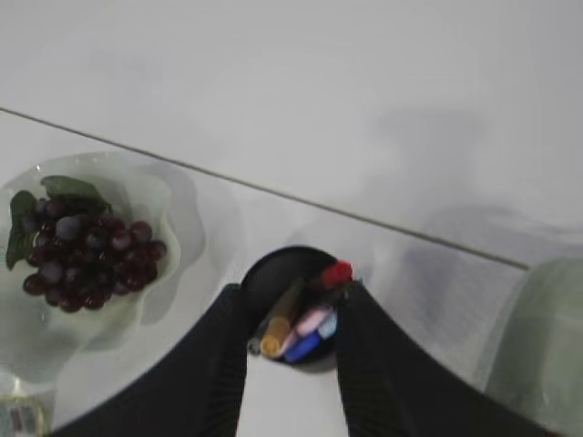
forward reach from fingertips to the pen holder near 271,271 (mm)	171
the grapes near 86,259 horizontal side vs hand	left
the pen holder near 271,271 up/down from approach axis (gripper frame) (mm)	down: 105
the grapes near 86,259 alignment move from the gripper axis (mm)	left: 162, then down: 123
